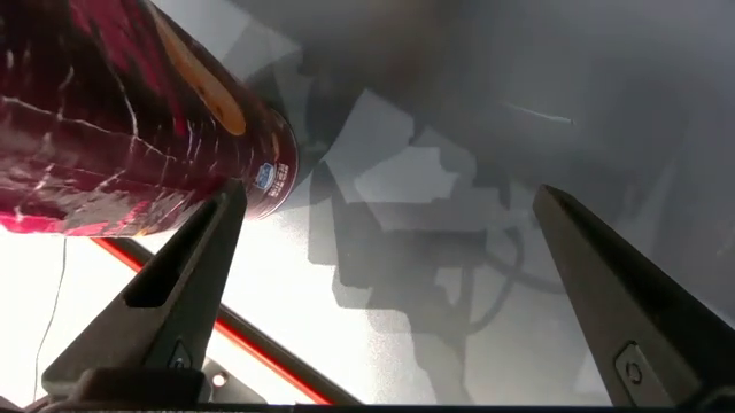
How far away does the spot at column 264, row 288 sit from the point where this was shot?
21.0 centimeters
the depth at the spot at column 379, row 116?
22.3 centimeters
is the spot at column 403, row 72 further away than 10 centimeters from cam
Yes
